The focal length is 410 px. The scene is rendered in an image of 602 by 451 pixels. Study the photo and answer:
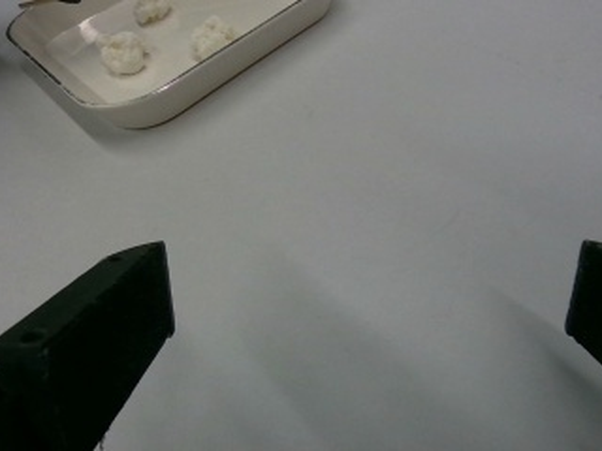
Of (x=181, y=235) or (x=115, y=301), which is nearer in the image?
(x=115, y=301)

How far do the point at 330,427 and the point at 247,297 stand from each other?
0.045 m

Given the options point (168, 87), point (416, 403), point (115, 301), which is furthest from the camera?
point (168, 87)

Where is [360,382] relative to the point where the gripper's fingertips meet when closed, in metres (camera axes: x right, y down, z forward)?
(-0.002, 0.034, -0.006)

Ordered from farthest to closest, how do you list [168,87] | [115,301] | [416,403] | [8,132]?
[8,132]
[168,87]
[416,403]
[115,301]

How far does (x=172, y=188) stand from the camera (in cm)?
16.3

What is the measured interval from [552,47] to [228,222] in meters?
0.155

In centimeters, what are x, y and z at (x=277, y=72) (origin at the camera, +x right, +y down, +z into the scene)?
(-1.1, -7.3, 19.6)

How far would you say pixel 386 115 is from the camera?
16.3 centimetres

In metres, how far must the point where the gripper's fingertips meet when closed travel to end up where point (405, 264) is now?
0.019

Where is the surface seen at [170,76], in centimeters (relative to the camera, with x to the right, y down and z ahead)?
(-6.4, -7.4, 20.7)

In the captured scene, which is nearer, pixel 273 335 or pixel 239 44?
pixel 273 335

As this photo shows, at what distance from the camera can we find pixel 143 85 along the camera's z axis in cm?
20.7

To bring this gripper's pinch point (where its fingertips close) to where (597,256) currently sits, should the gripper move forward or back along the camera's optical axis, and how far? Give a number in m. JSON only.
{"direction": "back", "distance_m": 0.036}

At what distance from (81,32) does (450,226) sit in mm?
254

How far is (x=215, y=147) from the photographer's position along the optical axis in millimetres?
173

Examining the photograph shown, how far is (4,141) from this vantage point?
206 millimetres

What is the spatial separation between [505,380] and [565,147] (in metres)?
0.087

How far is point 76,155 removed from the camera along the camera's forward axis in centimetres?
18.9

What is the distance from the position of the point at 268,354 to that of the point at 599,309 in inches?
3.16

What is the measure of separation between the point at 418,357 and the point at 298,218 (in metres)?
0.061

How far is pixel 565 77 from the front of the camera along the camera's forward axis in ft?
0.512

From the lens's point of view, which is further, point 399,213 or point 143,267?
point 399,213

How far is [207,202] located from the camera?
15.5cm

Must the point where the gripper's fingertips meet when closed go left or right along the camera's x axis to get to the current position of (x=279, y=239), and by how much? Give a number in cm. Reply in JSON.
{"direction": "left", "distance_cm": 2.4}

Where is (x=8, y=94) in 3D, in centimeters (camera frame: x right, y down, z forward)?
(-15.9, -7.1, 23.3)

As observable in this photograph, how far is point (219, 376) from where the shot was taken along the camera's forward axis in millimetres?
114
